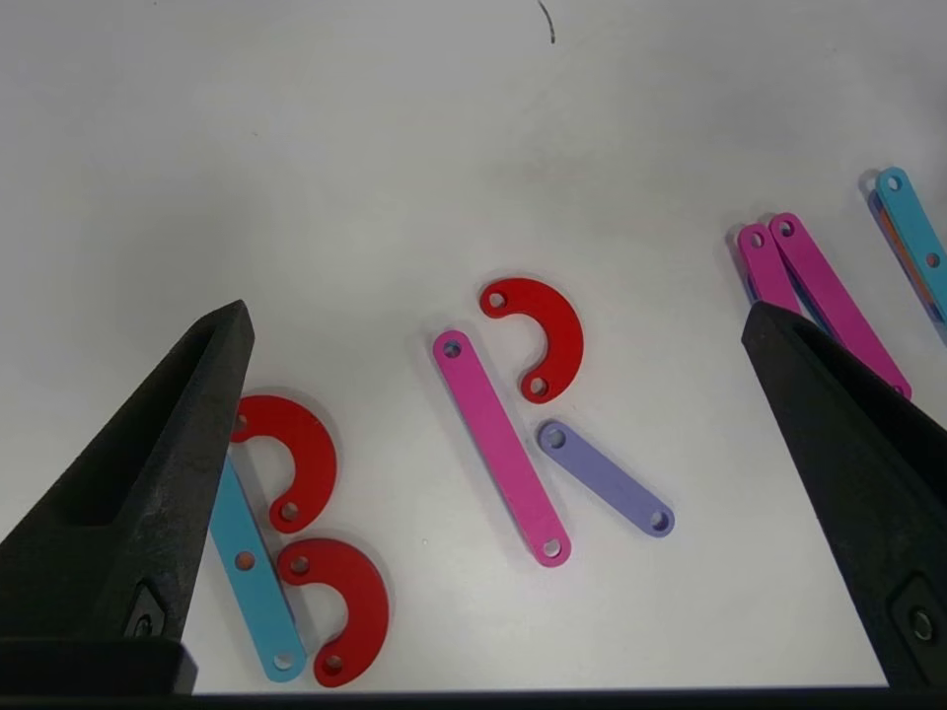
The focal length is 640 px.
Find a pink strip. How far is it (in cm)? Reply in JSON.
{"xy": [483, 415], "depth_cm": 32.5}
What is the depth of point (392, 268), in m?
0.340
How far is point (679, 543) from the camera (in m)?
0.343
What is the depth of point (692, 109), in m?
0.372
